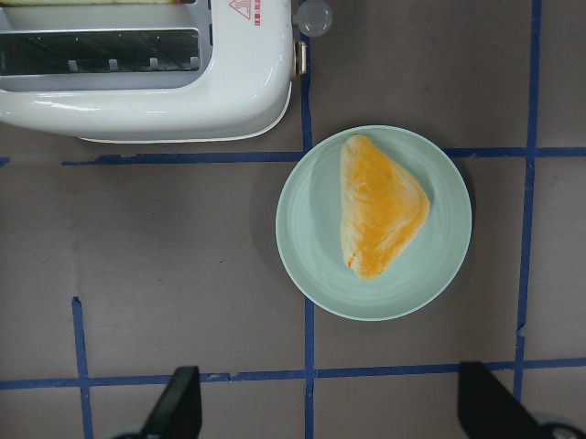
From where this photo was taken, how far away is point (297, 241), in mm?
About 439 mm from the camera.
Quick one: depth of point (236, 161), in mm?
About 436 mm.
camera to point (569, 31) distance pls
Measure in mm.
It's 436 mm away.
